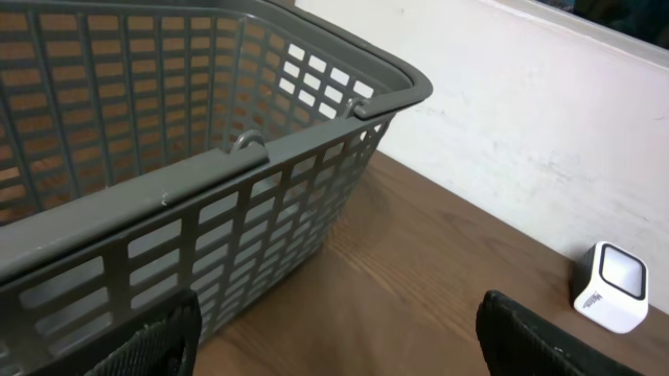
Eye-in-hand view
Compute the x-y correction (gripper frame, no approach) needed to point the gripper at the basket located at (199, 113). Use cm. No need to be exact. You'd move 19 centimetres left and 4 centimetres down.
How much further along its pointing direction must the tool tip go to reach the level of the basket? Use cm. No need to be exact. 40 centimetres in the pointing direction.
